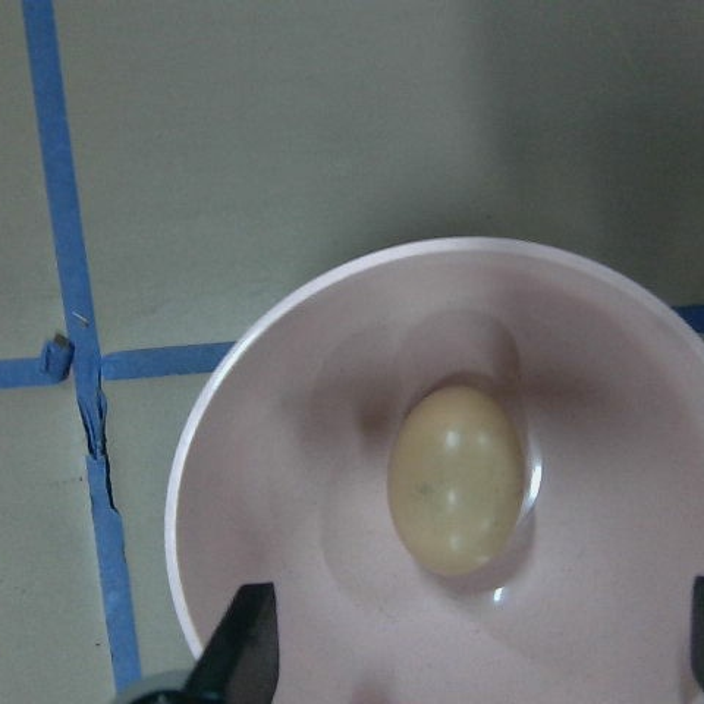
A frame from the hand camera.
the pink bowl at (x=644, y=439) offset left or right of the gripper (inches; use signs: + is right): +2.1
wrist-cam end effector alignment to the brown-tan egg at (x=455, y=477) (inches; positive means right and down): [-0.2, -0.7]
